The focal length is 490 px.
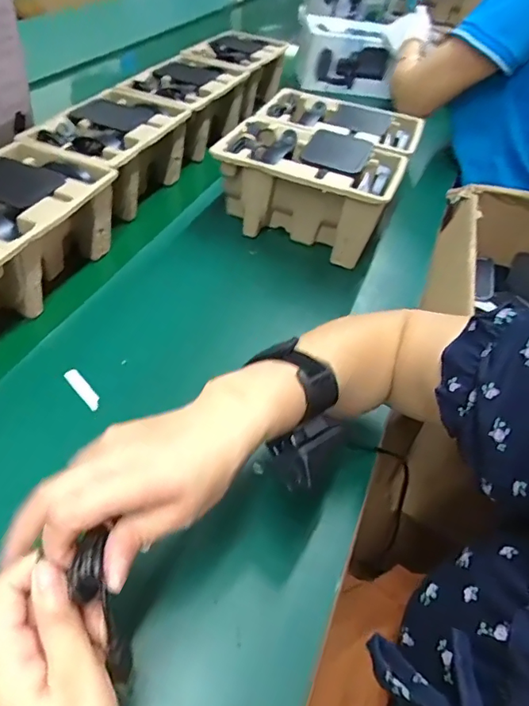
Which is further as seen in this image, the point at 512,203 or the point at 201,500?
the point at 512,203

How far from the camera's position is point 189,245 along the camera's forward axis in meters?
0.66

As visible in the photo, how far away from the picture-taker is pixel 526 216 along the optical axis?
2.544ft

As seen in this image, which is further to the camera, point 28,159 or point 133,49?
point 133,49

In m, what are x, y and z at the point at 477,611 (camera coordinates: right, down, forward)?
(0.106, 0.132, 0.260)

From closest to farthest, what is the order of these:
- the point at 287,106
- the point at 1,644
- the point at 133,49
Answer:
1. the point at 1,644
2. the point at 287,106
3. the point at 133,49

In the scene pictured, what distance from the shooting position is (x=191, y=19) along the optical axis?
1.82m

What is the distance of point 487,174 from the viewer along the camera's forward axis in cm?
94.1

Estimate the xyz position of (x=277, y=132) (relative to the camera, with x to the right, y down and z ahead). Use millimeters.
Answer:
(15, -304, 675)

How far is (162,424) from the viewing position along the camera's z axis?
0.28 metres

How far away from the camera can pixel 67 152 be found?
56.6 cm

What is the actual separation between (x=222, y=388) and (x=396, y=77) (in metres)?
0.85

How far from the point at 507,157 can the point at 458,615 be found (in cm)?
86.7

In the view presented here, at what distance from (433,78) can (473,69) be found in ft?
0.21

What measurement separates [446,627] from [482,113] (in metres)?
0.83

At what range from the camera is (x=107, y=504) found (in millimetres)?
232

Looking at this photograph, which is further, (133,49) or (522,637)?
(133,49)

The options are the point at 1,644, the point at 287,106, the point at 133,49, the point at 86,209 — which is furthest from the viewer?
the point at 133,49

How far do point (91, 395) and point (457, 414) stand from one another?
1.013ft

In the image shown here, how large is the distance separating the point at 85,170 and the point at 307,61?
774 mm

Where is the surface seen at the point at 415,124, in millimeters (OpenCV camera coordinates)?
(221, -342, 757)

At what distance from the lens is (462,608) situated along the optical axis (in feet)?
0.88

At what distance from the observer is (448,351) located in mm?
330
